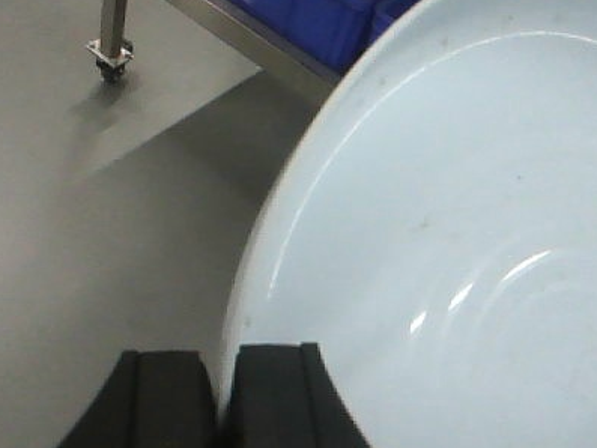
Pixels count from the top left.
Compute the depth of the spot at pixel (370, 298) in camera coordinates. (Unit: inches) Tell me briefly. The spot at pixel (370, 298) sits 6.3 inches from the camera.
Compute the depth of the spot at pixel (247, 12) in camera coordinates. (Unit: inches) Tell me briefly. The spot at pixel (247, 12) sits 56.6 inches from the camera.
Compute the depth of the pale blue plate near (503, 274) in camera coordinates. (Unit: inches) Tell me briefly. The pale blue plate near (503, 274) sits 6.9 inches from the camera.
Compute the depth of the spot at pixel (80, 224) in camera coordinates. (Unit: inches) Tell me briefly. The spot at pixel (80, 224) sits 55.0 inches from the camera.
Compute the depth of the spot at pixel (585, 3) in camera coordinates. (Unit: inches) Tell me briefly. The spot at pixel (585, 3) sits 7.0 inches from the camera.
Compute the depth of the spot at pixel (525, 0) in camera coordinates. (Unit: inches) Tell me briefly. The spot at pixel (525, 0) sits 6.6 inches from the camera.
